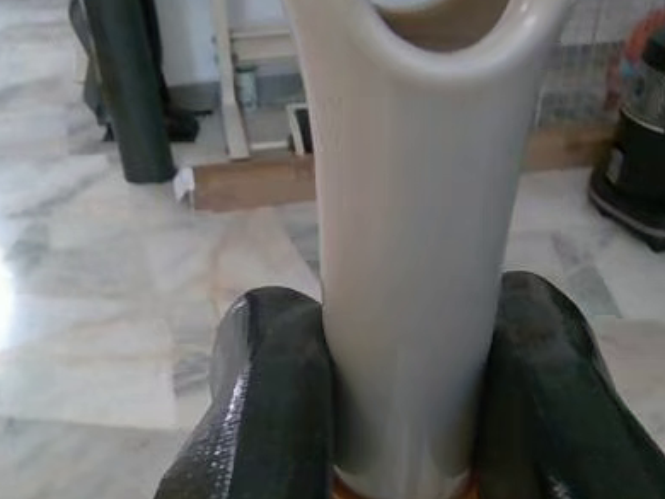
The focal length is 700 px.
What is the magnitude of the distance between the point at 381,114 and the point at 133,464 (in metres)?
1.066

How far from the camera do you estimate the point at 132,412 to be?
1.113 meters

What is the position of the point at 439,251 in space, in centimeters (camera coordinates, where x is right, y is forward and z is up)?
(1.1, 7.0, 0.0)

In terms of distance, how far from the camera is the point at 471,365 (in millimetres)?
81

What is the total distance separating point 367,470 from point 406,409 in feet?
0.035

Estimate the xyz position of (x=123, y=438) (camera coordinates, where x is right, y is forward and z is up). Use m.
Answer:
(-0.322, 1.070, -0.293)

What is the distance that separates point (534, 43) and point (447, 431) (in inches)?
1.81

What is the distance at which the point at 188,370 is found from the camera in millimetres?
1189

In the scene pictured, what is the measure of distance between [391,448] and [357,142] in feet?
0.123

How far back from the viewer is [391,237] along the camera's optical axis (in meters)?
0.069

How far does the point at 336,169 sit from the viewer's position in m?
0.068

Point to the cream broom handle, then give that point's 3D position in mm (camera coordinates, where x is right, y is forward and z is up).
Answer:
[420,218], at (9, 68, 3)

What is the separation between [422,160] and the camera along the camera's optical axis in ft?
0.211

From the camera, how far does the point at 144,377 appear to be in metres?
1.178

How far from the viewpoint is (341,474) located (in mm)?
85
